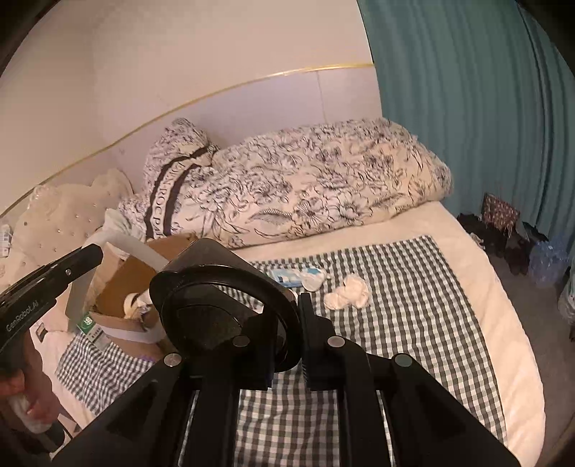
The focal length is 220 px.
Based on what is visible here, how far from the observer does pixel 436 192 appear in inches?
24.27

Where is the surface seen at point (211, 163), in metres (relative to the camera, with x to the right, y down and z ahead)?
(-0.345, -0.358, 0.930)

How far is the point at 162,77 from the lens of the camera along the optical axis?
1011 mm

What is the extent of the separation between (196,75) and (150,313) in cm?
139.9

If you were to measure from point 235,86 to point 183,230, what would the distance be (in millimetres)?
963

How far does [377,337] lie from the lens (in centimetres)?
34.6

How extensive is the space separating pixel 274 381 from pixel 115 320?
0.306 metres

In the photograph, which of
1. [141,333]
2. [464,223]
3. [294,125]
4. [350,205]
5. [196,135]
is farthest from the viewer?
[464,223]

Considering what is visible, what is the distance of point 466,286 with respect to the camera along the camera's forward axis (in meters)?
0.350

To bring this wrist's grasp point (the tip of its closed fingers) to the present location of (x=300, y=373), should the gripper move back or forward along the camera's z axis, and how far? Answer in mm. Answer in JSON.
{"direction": "forward", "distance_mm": 194}

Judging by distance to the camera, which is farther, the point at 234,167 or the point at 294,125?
the point at 294,125

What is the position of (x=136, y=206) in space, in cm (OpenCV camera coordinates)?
(-58.3, -13.7, 70.7)

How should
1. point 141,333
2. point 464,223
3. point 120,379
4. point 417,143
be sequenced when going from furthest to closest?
point 464,223, point 417,143, point 120,379, point 141,333

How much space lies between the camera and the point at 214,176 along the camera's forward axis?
70.6cm

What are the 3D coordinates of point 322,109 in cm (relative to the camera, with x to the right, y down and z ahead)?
(19.8, -74.1, 107.1)

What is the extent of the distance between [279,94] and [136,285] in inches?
45.71

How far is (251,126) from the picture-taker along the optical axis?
118.4cm

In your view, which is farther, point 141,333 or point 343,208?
point 343,208

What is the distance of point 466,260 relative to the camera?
0.404 m

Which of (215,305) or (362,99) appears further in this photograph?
(362,99)

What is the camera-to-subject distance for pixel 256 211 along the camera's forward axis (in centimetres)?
63.0

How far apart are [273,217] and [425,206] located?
508 millimetres

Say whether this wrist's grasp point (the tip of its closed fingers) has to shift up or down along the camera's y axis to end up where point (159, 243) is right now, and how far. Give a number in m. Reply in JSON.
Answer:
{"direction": "up", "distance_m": 0.031}

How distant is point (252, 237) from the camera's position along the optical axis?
2.130ft

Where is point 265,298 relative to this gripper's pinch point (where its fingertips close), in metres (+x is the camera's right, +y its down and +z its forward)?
(-0.009, -0.016, -0.049)

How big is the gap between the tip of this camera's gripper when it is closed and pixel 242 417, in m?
0.290

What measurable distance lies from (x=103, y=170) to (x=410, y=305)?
6.890 ft
